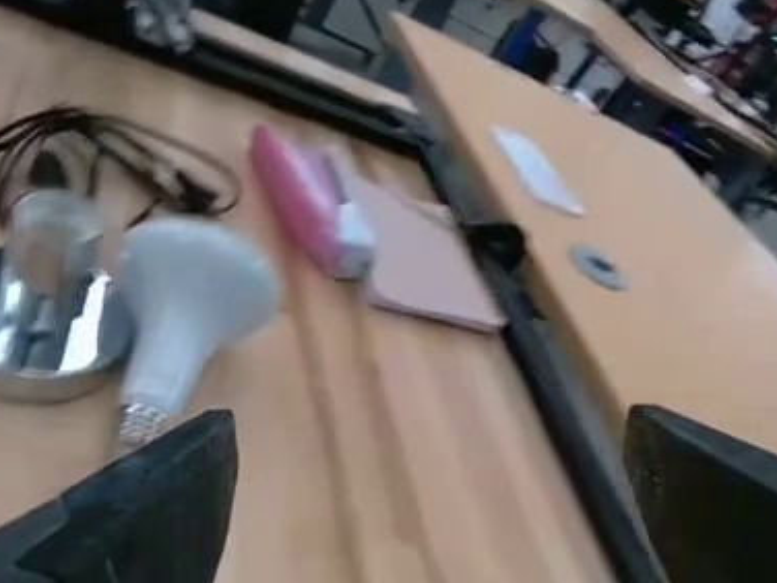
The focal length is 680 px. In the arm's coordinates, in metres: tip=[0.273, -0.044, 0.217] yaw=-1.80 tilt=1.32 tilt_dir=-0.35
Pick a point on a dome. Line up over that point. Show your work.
Dome: pixel (34, 333)
Spot straight below the gripper: below the picture
Error right in the picture ≈ -0.108 m
Error up in the picture ≈ 0.195 m
Picture right, in the arm's axes = (cos(yaw), sin(yaw)) = (cos(-1.80), sin(-1.80)) = (-0.227, -0.974)
Picture up, in the arm's axes = (-sin(yaw), cos(yaw)) = (0.974, -0.227)
Move = error right · picture right + error up · picture up = -0.108 · (-0.227, -0.974) + 0.195 · (0.974, -0.227) = (0.214, 0.061) m
Target = tip + move = (0.273, -0.044) + (0.214, 0.061) = (0.487, 0.017) m
Length of the move = √(0.214² + 0.061²) = 0.223 m
Lined up before the move (within 0.02 m)? 0.223 ≥ 0.02, so no
